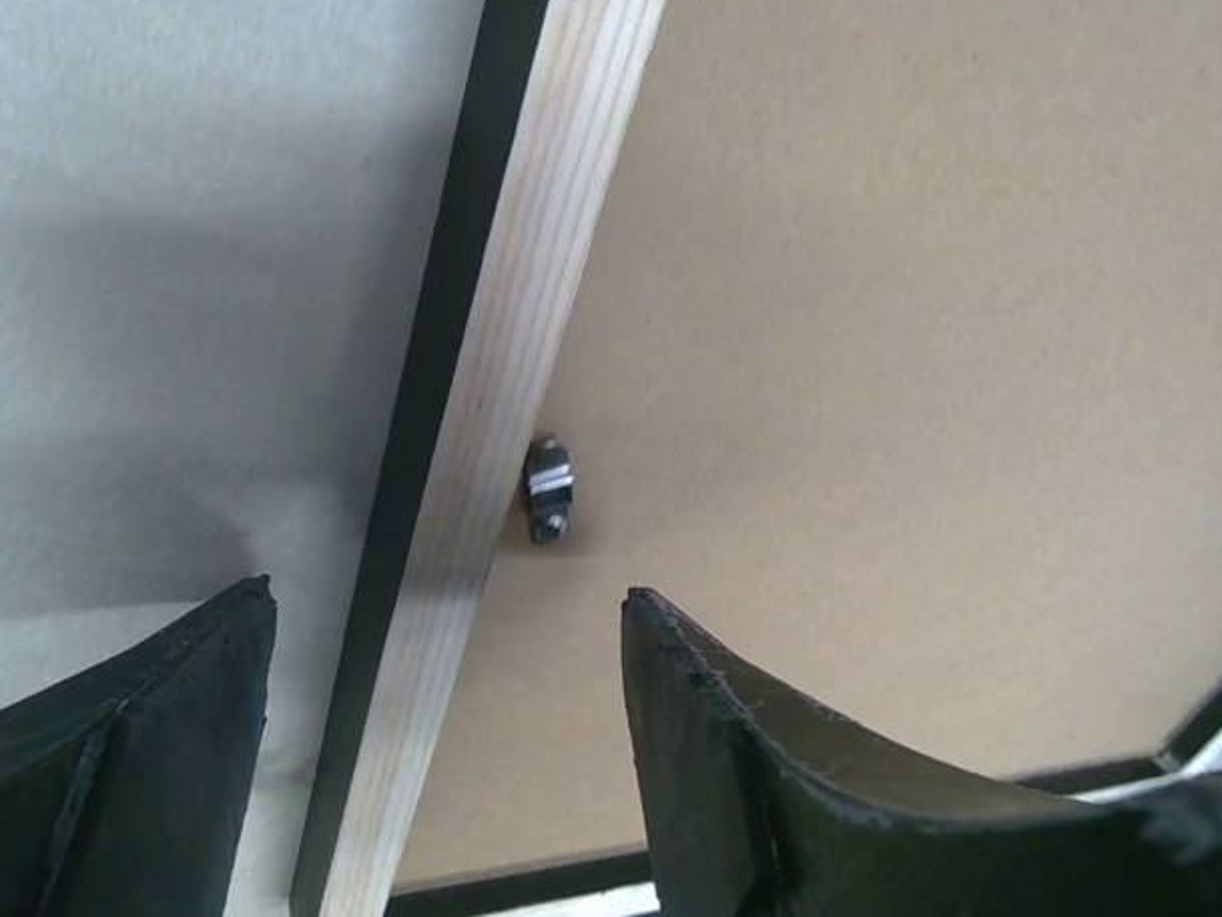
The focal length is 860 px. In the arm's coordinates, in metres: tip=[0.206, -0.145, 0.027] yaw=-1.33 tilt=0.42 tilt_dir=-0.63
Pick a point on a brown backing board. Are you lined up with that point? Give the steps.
Brown backing board: at (940, 410)
Where the gripper would land: (445, 593)
Error right in the picture ~ 0.114 m
Error up in the picture ~ 0.011 m
Picture right, in the arm's axes = (cos(yaw), sin(yaw)) = (cos(-1.33), sin(-1.33)) = (0.238, -0.971)
Picture up, in the arm's axes = (-sin(yaw), cos(yaw)) = (0.971, 0.238)
Move = error right * picture right + error up * picture up = 0.114 * (0.238, -0.971) + 0.011 * (0.971, 0.238) = (0.038, -0.108) m
Target = tip + move = (0.206, -0.145) + (0.038, -0.108) = (0.244, -0.253) m
Distance to move = sqrt(0.038**2 + (-0.108)**2) = 0.114 m
Lined up (within 0.02 m)? 0.114 >= 0.02, so no
